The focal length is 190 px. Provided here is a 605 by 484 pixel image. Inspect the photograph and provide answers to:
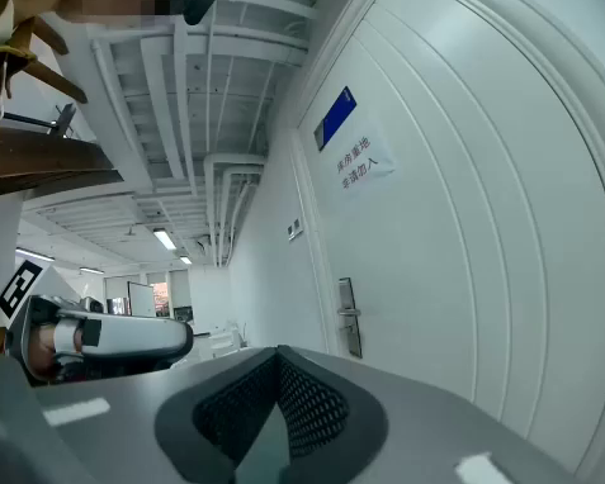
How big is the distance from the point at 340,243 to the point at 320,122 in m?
0.59

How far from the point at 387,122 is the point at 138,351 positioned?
74.5 centimetres

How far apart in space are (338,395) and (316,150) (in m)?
1.01

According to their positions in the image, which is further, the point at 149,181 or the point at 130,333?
the point at 149,181

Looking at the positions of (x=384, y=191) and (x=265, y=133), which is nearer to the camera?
(x=384, y=191)

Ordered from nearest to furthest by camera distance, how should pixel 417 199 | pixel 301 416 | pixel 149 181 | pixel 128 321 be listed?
pixel 301 416 < pixel 128 321 < pixel 417 199 < pixel 149 181

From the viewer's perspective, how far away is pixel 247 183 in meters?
1.87

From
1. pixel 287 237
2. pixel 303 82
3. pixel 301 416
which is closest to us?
pixel 301 416

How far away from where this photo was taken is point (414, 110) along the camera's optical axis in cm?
45.8

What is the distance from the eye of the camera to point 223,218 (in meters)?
2.49

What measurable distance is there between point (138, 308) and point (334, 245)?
2.17 metres

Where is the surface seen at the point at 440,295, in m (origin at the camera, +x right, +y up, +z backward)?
(0.365, -0.133, -0.440)

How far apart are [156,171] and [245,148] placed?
37.70 inches

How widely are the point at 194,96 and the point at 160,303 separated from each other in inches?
164.65

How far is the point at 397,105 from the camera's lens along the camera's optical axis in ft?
1.63

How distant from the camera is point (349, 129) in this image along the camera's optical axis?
69.9 centimetres

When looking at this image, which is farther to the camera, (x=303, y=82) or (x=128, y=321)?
(x=303, y=82)

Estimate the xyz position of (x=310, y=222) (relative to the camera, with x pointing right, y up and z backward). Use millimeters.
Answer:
(40, 103, -1002)

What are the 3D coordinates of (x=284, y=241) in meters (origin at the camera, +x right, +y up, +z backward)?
(-0.125, 0.006, -1.356)

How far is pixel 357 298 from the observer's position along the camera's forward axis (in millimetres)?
742

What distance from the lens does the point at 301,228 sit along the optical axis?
3.677 feet

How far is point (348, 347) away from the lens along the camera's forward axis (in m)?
0.78

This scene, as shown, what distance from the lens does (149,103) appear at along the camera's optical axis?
3.338 feet
